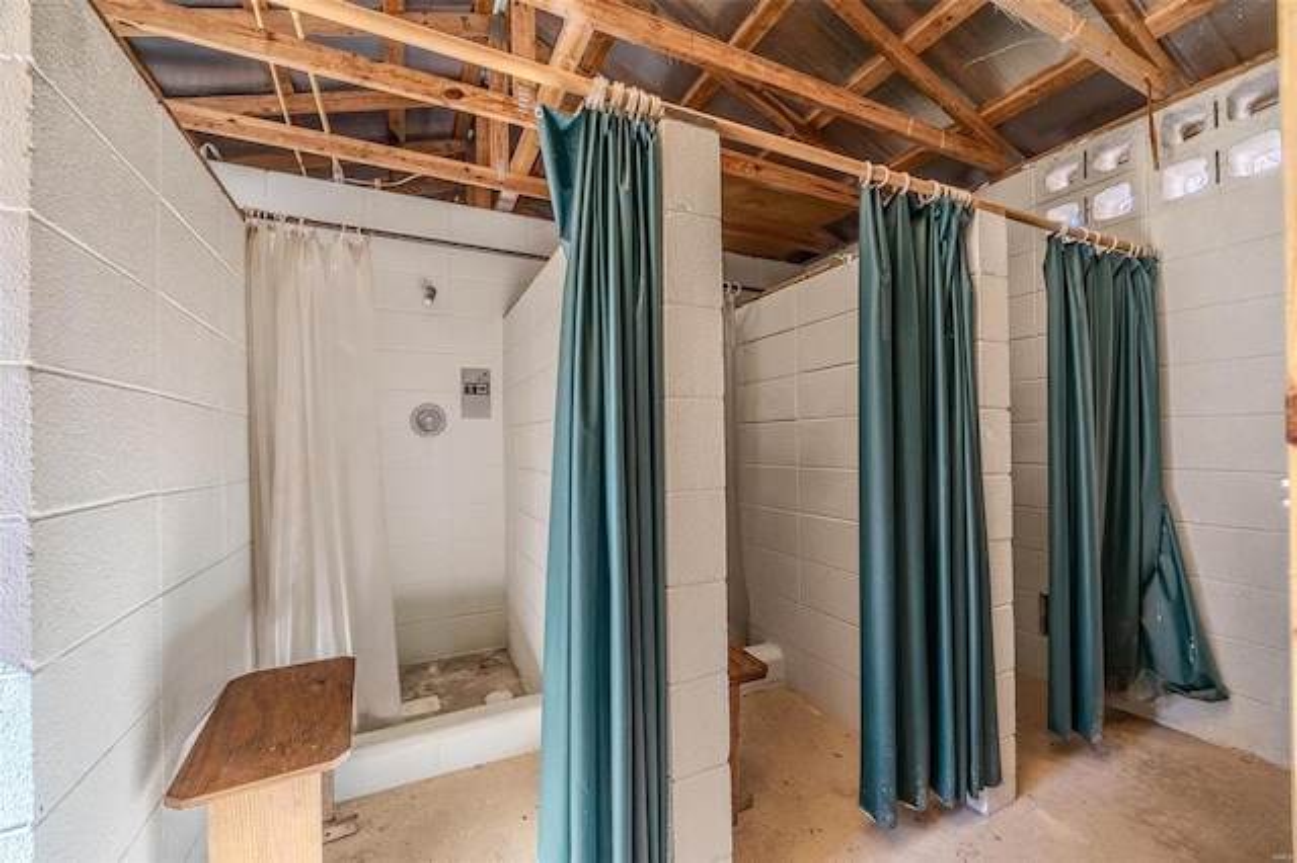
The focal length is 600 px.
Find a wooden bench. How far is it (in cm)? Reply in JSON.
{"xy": [736, 681], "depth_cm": 150.4}
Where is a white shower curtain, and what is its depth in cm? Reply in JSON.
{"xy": [317, 462], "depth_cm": 197.2}
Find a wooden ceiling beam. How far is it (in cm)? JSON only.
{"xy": [351, 148], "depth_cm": 198.6}
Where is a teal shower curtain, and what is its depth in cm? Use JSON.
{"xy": [921, 511], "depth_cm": 152.2}
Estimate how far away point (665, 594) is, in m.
1.284
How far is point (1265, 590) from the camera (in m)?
1.775
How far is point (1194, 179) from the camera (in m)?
1.914
